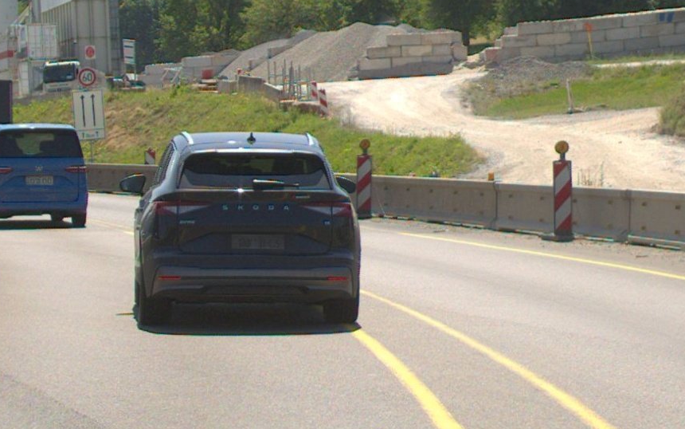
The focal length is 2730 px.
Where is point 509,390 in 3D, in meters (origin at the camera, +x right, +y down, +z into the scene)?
(1.03, 1.07, 16.81)

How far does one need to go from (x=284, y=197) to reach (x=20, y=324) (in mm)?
3108

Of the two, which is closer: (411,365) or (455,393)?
(455,393)

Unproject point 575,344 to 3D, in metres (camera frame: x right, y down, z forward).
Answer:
(1.74, 0.97, 20.43)

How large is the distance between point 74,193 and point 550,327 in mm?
27137

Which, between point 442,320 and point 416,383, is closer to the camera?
point 416,383

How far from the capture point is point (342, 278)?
21268 mm

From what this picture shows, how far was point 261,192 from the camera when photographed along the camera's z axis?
21175mm

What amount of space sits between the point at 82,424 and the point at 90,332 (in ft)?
23.1

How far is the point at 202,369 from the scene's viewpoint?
59.9 feet

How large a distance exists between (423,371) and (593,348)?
2569 mm

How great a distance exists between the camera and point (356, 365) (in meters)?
18.6

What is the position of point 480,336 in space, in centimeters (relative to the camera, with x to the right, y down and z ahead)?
(107, 94, 2107)

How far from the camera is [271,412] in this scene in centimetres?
1533

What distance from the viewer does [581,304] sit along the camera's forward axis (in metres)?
25.5

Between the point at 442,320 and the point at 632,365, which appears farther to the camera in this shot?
the point at 442,320

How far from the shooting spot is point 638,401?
15889 millimetres

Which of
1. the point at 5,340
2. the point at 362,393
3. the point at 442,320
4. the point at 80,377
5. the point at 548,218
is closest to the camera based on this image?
the point at 362,393

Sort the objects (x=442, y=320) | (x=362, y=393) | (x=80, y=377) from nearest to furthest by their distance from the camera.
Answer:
(x=362, y=393) → (x=80, y=377) → (x=442, y=320)

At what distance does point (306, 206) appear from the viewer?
21222mm

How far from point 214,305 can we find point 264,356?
7.92 ft

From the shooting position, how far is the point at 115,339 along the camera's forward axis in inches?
822

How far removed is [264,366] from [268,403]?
2.56 metres
